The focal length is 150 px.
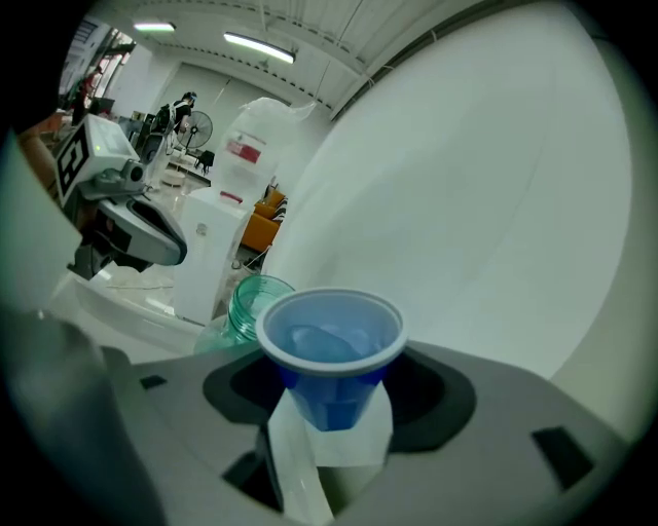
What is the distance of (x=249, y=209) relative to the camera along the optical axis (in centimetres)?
71.3

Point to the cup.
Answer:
(331, 348)

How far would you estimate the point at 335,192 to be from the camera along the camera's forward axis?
489 millimetres

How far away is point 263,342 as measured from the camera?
2.38 inches

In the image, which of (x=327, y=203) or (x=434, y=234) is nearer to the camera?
(x=434, y=234)

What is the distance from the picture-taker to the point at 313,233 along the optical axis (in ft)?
1.659

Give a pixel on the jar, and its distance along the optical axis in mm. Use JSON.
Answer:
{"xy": [252, 303], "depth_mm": 126}

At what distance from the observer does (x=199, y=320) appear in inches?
33.31

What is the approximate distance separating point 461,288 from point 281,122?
2.541 feet

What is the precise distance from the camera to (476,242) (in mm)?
106

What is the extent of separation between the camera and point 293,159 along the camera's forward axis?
313.3 centimetres

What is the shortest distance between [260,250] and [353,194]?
175.6cm

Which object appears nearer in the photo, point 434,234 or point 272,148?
point 434,234

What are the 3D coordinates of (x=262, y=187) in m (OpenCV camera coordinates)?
(-0.340, -0.349, 0.674)

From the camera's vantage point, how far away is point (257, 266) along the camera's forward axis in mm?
1849

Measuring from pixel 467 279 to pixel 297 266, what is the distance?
45.7cm

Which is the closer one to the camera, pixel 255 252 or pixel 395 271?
pixel 395 271

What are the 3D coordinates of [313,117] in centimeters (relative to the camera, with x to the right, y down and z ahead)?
(-44.7, -320.1, 275.3)

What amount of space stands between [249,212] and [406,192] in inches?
30.65
